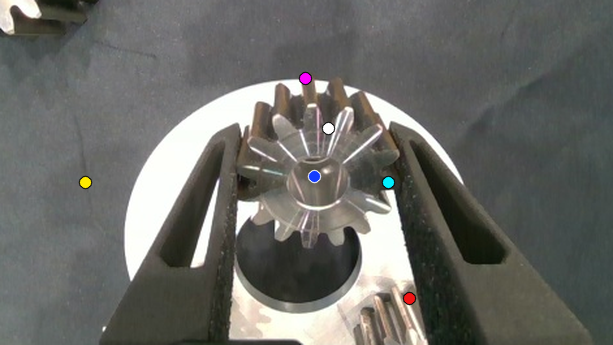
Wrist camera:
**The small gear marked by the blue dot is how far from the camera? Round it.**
0.11 m

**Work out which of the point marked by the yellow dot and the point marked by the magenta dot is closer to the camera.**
The point marked by the magenta dot

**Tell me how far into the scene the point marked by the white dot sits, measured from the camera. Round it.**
0.10 m

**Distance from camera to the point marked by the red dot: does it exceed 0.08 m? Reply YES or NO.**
YES

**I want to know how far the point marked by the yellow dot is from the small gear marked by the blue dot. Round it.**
0.11 m

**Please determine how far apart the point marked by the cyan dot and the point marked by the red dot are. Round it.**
0.08 m

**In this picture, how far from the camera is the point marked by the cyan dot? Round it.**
0.11 m

